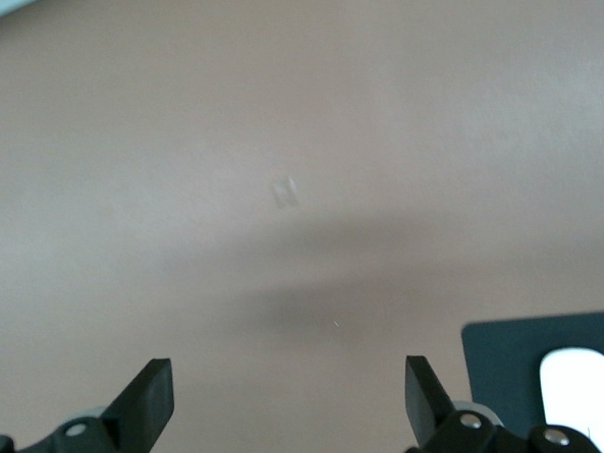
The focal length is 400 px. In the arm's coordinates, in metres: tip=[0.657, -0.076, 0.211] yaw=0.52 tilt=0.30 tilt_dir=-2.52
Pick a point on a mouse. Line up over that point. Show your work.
Mouse: pixel (583, 396)
Where the gripper would land: (374, 254)
Offset right in the image ≈ 0.174 m
Offset up in the image ≈ -0.110 m
Image right, in the arm's axes = (cos(yaw), sin(yaw)) = (cos(0.52), sin(0.52)) = (0.868, 0.497)
Image up, in the arm's axes = (-sin(yaw), cos(yaw)) = (-0.497, 0.868)
Move = offset right × image right + offset up × image up = 0.174 × (0.868, 0.497) + (-0.110) × (-0.497, 0.868) = (0.206, -0.009) m
Target = tip + move = (0.657, -0.076) + (0.206, -0.009) = (0.863, -0.085) m
Distance to move = √(0.206² + (-0.009)²) = 0.206 m
Lined up already (within 0.02 m)? 0.206 ≥ 0.02, so no
